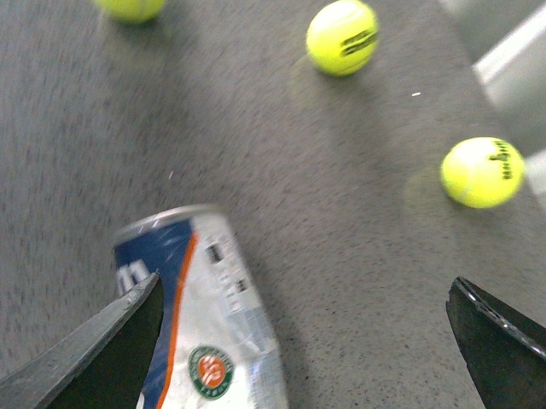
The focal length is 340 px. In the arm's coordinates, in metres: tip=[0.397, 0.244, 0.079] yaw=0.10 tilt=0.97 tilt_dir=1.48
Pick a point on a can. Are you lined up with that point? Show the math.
Can: pixel (217, 354)
Where the gripper would land if lowered vertically: (236, 320)
Error right in the image ≈ -0.010 m
Error up in the image ≈ -0.018 m
Image right, in the arm's axes = (cos(yaw), sin(yaw)) = (cos(0.10), sin(0.10)) = (0.995, 0.100)
Image up, in the arm's axes = (-sin(yaw), cos(yaw)) = (-0.100, 0.995)
Move = error right × image right + error up × image up = -0.010 × (0.995, 0.100) + (-0.018) × (-0.100, 0.995) = (-0.008, -0.019) m
New position = tip + move = (0.397, 0.244) + (-0.008, -0.019) = (0.389, 0.225) m
Length of the move = √((-0.008)² + (-0.019)²) = 0.021 m
Lined up (within 0.02 m)? 0.021 ≥ 0.02, so no
